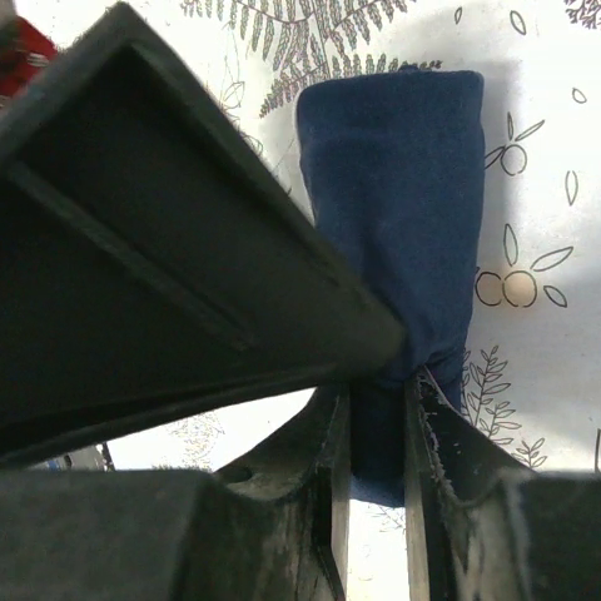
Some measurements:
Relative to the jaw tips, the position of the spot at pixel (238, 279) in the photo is higher.
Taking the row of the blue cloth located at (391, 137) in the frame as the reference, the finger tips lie below it.
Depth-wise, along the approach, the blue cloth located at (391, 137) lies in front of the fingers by 0.019 m.
